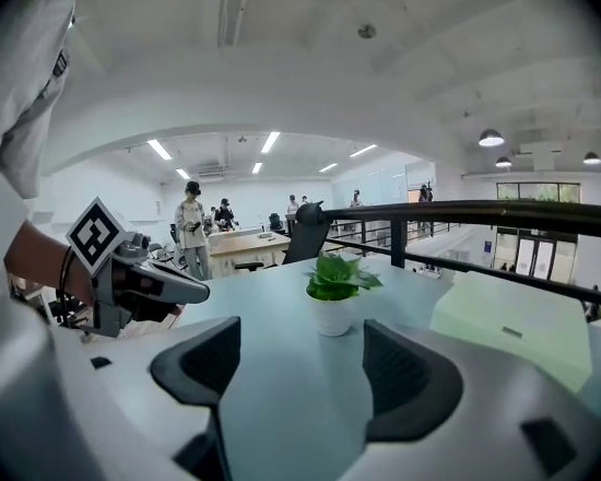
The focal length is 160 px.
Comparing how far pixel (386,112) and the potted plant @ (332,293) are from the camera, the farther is pixel (386,112).
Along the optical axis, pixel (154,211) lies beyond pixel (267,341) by 15 ft.
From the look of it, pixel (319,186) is 21 ft from the camera.
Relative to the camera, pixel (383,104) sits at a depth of 8 ft.
